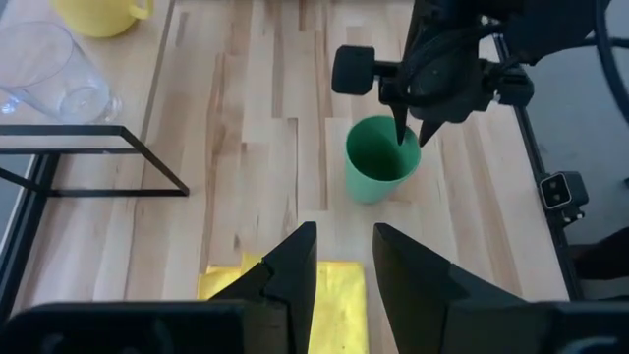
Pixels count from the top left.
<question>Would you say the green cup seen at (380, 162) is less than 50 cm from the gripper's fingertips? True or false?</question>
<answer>true</answer>
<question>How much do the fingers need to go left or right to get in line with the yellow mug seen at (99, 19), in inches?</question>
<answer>left: 9.9 in</answer>
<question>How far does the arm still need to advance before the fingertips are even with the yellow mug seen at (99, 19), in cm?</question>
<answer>29.0 cm</answer>
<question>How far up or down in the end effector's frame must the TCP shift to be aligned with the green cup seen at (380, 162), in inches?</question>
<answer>down: 3.0 in</answer>
